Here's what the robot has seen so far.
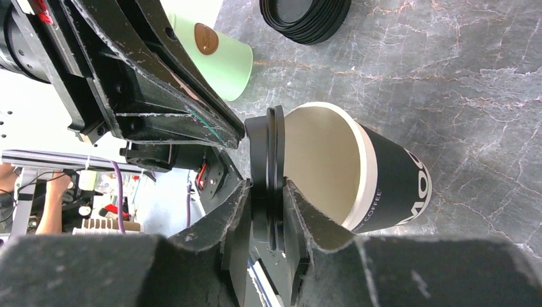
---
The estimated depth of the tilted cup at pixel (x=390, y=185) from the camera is 15.7 centimeters.
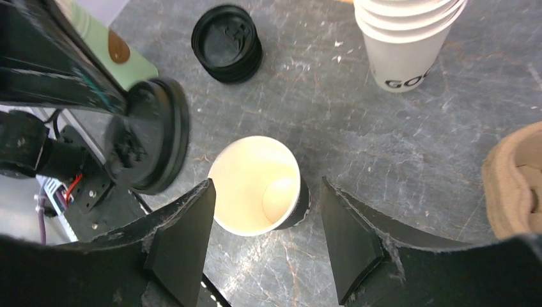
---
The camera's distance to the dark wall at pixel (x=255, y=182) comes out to 31.8 centimeters.
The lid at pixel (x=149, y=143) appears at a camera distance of 19.1 centimeters.
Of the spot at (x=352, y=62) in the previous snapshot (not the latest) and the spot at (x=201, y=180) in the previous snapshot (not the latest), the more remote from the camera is the spot at (x=201, y=180) in the previous snapshot (not the latest).
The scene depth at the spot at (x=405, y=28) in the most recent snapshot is 21.4 centimeters.
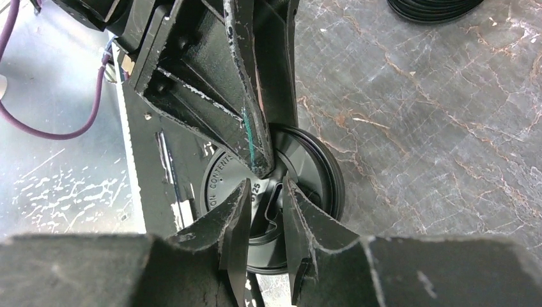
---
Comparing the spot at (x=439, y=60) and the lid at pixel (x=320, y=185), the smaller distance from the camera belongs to the lid at pixel (x=320, y=185).
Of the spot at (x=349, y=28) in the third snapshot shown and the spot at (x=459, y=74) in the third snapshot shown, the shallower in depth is the spot at (x=459, y=74) in the third snapshot shown.
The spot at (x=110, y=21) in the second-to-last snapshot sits 61.2 centimeters from the camera.
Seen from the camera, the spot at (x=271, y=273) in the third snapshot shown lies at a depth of 15.5 centimeters.
